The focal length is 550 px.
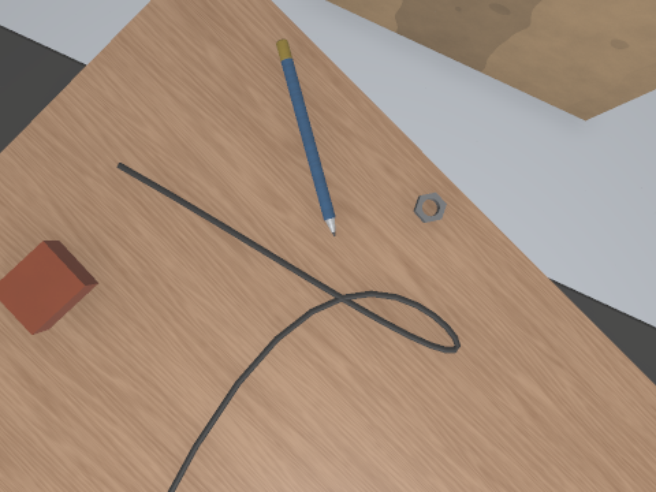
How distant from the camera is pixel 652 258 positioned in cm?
101.5

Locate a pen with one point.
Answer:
(306, 133)

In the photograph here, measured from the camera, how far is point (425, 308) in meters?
0.387

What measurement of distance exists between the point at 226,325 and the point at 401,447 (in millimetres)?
153

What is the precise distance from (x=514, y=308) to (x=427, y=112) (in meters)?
0.686

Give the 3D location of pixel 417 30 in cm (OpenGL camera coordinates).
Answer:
(15.7, 37.7, -95.8)

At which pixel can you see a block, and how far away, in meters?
(44, 286), 0.368 meters

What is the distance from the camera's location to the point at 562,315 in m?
0.391

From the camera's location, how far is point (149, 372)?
15.41 inches

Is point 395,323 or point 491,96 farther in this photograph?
point 491,96

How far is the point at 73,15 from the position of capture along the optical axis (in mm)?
1006

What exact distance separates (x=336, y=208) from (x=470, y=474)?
21.4cm

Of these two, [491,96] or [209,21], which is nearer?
[209,21]

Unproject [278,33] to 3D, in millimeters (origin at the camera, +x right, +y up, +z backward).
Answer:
(-35, 150, -387)

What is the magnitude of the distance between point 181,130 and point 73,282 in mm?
127

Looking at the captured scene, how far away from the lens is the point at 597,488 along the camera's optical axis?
1.290 ft

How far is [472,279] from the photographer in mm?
391

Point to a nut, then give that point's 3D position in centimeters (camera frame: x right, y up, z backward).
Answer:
(438, 202), at (7.7, 3.0, -38.1)

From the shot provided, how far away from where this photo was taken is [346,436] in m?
0.392
